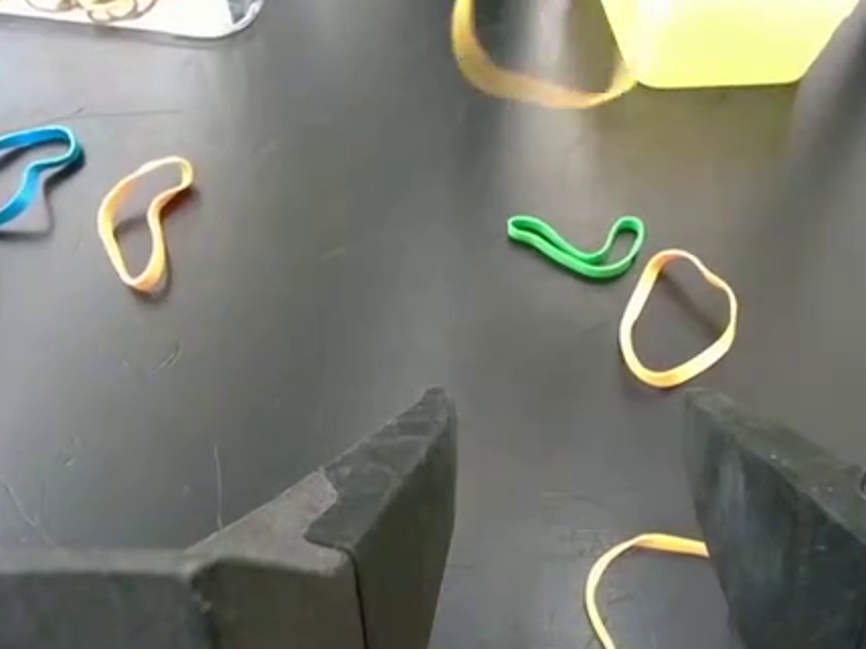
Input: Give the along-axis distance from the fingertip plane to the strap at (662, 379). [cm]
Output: 14.2 centimetres.
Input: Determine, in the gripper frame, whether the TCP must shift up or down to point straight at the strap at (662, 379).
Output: Down.
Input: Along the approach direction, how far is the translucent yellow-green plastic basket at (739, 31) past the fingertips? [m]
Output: 0.282 metres.
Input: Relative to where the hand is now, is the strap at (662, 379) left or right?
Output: Right.
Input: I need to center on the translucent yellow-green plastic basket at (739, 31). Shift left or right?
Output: Right.
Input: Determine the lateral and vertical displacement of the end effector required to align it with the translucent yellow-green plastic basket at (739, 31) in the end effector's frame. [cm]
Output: Right by 11.0 centimetres, up by 7.2 centimetres.
